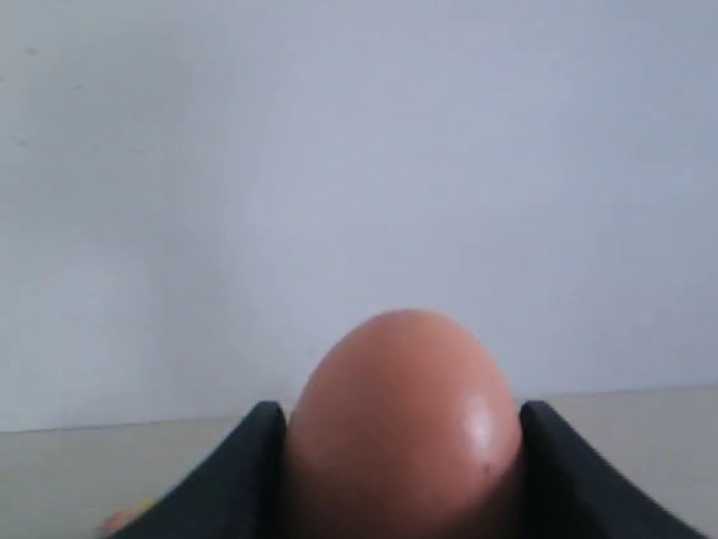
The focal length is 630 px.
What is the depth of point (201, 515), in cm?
8.0
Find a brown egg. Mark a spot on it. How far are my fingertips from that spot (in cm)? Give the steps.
Where the fingertips would meet: at (402, 445), depth ≈ 12.0 cm
Brown egg: at (402, 455), depth ≈ 9.1 cm
Forward = object depth − fingertip depth = 9.1 − 12.0 = -2.9 cm
Right of the fingertips ≈ 0.0 cm
Down from the fingertips ≈ -0.6 cm
Straight-line distance = √(forward² + right² + down²) = √((-2.9)² + 0.0² + (-0.6)²) = 3.0 cm
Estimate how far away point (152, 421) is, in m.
0.617
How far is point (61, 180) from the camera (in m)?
0.513
